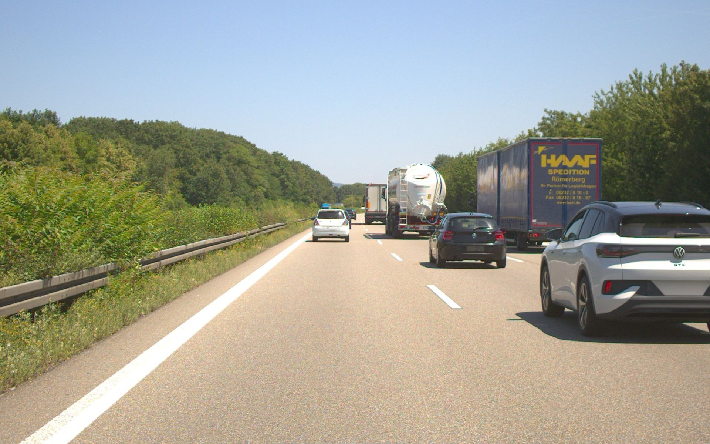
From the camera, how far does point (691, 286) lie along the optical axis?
13.0m

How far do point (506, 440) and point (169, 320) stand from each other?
30.0 ft

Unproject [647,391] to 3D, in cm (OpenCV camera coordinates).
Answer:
(249, 146, 1070)

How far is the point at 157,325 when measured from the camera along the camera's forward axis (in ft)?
53.3

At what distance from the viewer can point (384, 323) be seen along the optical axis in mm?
16667

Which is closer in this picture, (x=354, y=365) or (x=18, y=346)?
(x=18, y=346)

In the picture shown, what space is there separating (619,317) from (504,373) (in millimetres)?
2361

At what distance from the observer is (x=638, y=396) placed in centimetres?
1044

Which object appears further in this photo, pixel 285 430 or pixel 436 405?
pixel 436 405

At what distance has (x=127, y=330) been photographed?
50.5ft

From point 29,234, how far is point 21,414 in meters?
5.60

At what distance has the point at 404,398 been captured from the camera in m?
10.2

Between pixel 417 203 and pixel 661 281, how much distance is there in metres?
50.0

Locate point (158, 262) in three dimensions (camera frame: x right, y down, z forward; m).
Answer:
(-3.38, 0.78, 22.06)

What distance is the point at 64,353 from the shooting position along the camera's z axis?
12.4 m

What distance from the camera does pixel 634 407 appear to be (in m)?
9.82

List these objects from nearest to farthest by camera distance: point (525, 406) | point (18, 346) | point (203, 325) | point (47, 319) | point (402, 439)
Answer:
point (402, 439) → point (525, 406) → point (18, 346) → point (47, 319) → point (203, 325)

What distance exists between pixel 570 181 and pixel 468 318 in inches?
1021

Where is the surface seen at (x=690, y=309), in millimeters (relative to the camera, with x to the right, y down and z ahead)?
(3469, 933, 12992)

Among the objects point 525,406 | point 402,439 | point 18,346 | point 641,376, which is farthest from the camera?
point 641,376

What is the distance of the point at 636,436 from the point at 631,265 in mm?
5065

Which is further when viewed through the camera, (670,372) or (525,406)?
(670,372)

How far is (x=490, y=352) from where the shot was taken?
1342 cm
